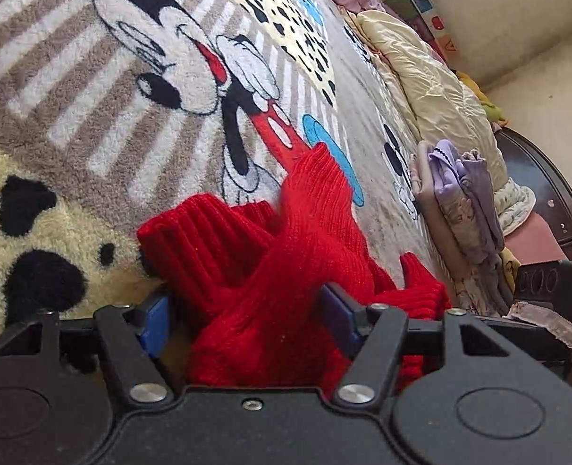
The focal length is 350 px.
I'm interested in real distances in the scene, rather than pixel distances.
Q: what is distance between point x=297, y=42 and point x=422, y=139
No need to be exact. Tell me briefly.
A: ~28 in
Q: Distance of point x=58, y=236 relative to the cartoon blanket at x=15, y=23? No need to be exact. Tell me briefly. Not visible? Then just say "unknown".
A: Just about 4 in.
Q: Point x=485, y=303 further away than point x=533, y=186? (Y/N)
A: N.
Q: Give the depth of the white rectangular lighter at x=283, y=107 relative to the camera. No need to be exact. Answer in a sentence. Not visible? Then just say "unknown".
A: unknown
